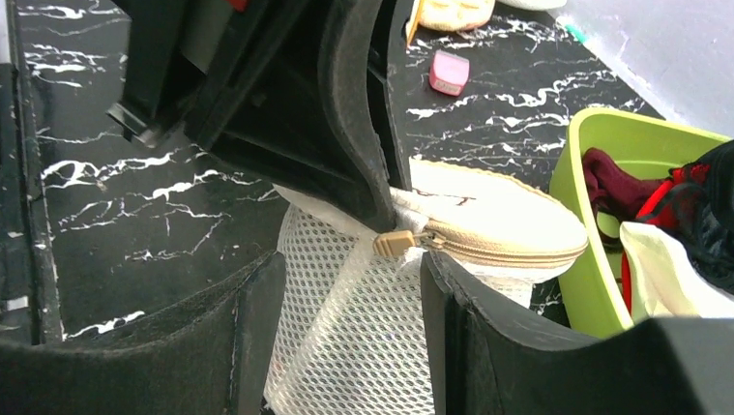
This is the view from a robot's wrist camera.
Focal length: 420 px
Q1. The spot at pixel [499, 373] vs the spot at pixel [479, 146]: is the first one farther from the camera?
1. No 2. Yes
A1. 1. No

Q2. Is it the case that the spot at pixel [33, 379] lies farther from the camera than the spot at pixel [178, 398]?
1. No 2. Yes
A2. 1. No

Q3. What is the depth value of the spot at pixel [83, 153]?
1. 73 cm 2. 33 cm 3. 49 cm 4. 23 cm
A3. 2. 33 cm

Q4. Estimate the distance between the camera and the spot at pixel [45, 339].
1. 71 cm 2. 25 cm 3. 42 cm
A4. 2. 25 cm

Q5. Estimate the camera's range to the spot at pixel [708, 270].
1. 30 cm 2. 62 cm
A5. 1. 30 cm

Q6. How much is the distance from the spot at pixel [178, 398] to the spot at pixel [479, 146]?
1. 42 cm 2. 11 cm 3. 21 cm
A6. 1. 42 cm

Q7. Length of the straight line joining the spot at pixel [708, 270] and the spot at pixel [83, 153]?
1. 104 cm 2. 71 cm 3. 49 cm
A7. 3. 49 cm

